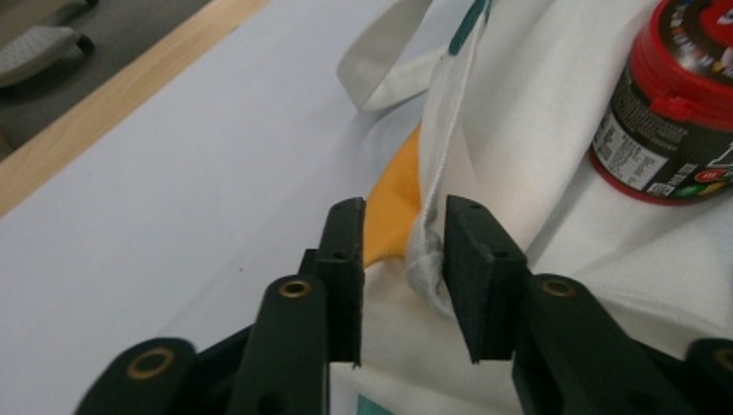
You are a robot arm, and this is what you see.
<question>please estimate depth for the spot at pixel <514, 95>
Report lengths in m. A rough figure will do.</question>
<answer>The spot at pixel <514, 95> sits about 0.16 m away.</answer>
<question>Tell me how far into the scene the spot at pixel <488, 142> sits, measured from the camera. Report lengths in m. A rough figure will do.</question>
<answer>0.16 m, roughly.</answer>
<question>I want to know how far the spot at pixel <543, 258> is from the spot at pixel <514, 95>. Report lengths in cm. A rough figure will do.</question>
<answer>My estimate is 8 cm.</answer>
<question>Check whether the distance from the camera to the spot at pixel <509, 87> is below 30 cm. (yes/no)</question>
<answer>yes</answer>
